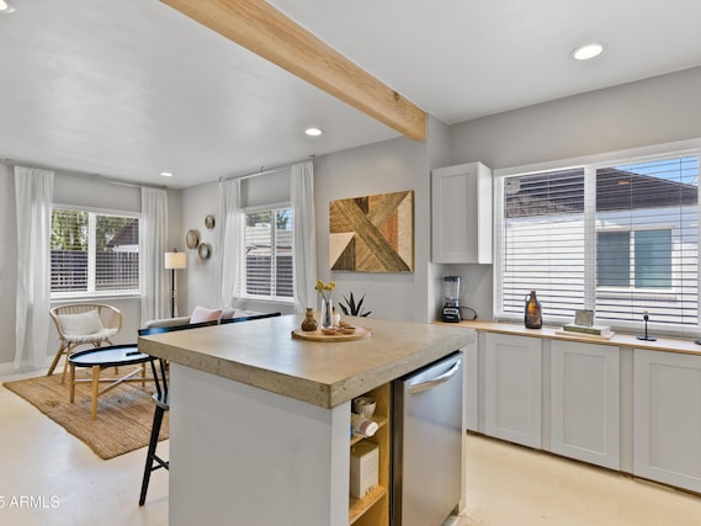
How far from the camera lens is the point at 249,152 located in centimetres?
450

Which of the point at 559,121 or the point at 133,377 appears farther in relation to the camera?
the point at 133,377

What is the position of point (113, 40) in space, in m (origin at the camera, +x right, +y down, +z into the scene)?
(-1.36, -1.29, 2.25)

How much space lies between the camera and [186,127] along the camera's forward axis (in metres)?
3.68

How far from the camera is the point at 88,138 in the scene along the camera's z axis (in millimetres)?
4014

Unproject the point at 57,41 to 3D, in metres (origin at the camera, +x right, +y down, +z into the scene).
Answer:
(-1.70, -1.29, 2.28)

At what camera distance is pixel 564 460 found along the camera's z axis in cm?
264

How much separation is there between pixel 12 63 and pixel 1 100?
795 mm

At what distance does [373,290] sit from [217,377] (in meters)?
2.59

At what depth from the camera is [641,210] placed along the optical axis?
2.70 m

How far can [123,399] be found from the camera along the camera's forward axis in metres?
3.93

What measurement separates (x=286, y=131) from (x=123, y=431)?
9.78ft

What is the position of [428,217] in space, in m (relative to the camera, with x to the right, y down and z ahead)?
(0.71, -0.42, 3.47)

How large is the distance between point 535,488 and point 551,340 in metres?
0.97

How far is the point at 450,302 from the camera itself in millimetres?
3488

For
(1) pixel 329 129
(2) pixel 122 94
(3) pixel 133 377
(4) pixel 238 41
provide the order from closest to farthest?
(4) pixel 238 41, (2) pixel 122 94, (1) pixel 329 129, (3) pixel 133 377

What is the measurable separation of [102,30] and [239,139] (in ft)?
6.20

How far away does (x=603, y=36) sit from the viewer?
217 centimetres

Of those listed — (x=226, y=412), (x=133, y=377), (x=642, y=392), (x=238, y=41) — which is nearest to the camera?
(x=226, y=412)

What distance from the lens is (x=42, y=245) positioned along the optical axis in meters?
5.08

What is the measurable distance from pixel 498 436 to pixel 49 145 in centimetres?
531

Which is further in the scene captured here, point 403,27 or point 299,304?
point 299,304

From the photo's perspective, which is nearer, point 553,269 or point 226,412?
point 226,412
